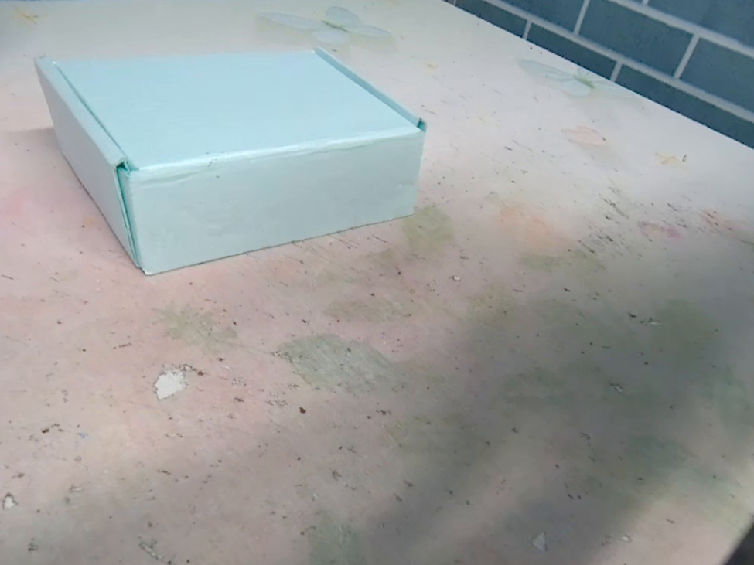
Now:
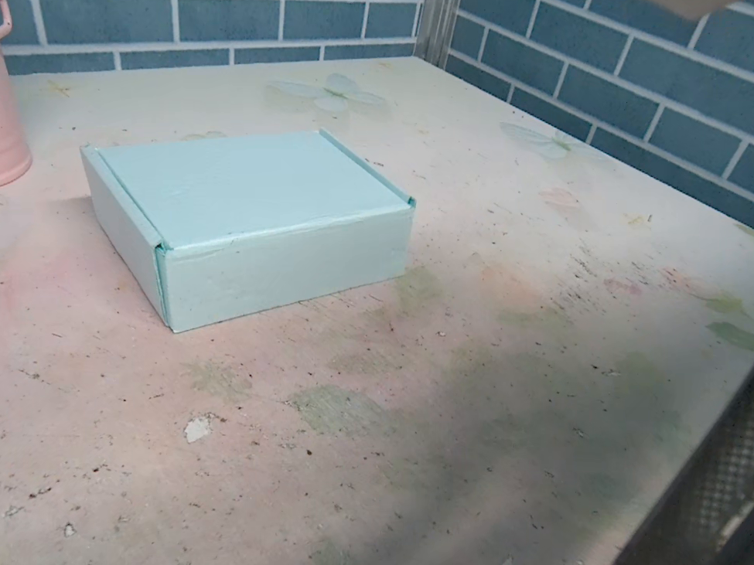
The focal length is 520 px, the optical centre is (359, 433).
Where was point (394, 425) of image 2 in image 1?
[402, 379]
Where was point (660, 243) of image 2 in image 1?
[698, 185]
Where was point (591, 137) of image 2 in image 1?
[615, 75]
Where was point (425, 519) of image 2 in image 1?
[441, 488]
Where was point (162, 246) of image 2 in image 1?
[124, 166]
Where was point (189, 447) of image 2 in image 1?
[159, 405]
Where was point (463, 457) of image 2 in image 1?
[484, 416]
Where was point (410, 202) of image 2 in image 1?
[420, 126]
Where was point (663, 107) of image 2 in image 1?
[697, 38]
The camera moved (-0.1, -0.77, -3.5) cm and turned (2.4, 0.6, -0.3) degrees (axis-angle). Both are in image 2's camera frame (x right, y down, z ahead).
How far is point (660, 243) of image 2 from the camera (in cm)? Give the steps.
Match in image 1: (698, 185)
Lens distortion: small, but non-square pixels can throw off triangulation
Estimated depth ≈ 43.2 cm
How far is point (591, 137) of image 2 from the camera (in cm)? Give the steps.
Match in image 1: (615, 75)
Lens distortion: small, but non-square pixels can throw off triangulation
Estimated depth ≈ 63.3 cm
